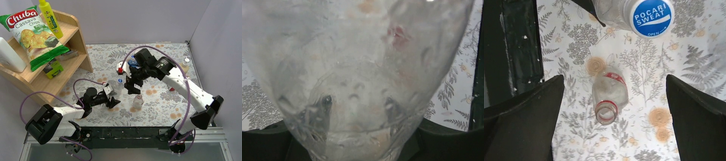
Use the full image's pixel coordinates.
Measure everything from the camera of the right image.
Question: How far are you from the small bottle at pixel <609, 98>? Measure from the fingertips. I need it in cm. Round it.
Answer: 12 centimetres

